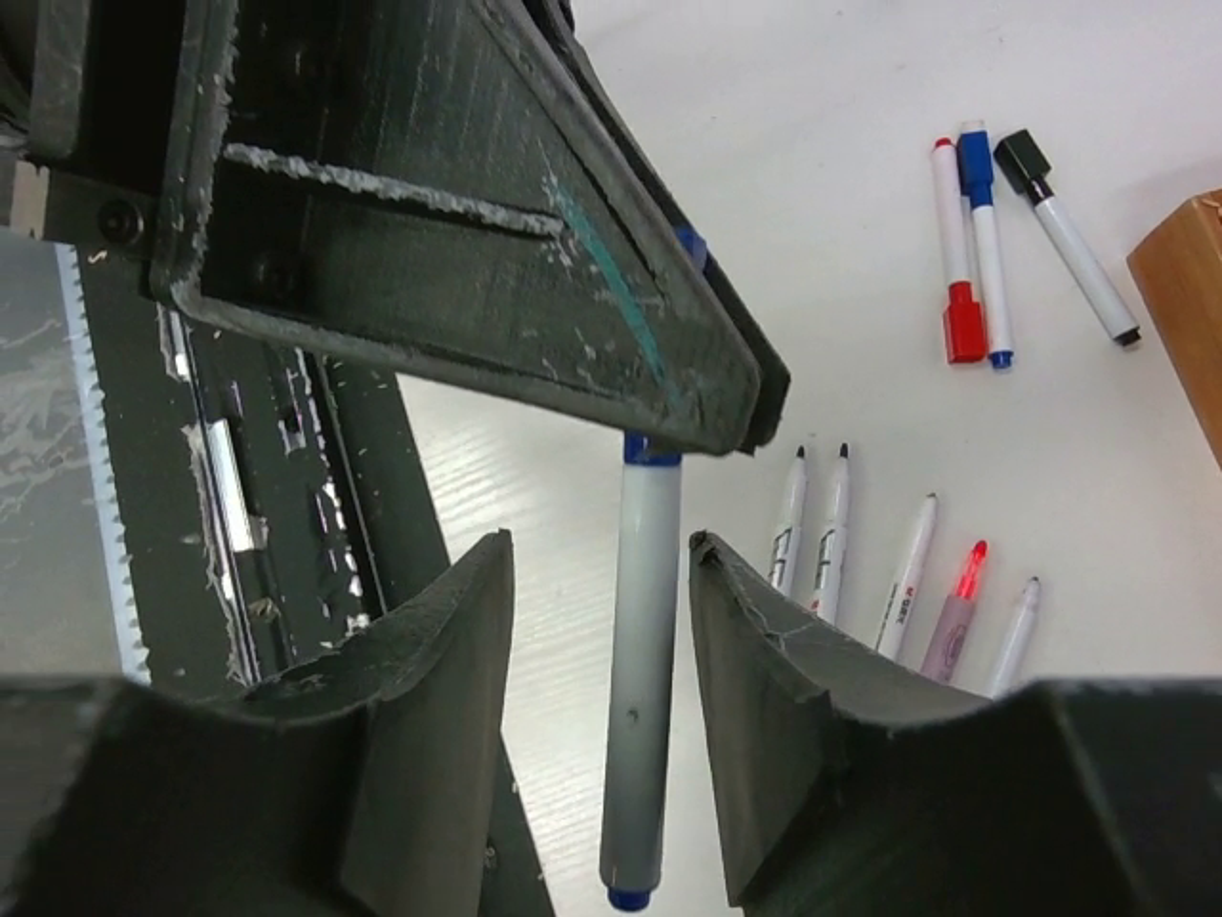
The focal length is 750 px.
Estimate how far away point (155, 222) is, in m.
0.11
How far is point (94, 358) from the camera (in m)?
0.39
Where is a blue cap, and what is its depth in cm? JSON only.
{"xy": [974, 142], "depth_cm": 32.4}
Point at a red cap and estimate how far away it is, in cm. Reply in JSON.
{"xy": [965, 316], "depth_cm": 31.1}
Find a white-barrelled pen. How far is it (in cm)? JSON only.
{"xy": [833, 535], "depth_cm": 30.6}
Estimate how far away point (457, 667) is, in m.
0.09
